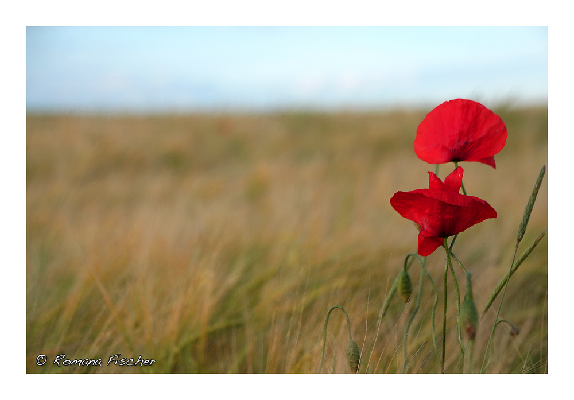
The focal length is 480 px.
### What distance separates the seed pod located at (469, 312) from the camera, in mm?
I'd say 319 mm.

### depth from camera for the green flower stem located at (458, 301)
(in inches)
Close to 12.6 in.

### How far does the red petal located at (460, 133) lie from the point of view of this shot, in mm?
It's 331 mm away.

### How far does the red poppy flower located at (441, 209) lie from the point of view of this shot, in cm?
Its depth is about 29.8 cm.

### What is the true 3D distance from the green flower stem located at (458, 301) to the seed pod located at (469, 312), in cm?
Just about 1.0 cm.

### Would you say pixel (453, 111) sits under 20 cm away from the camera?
no

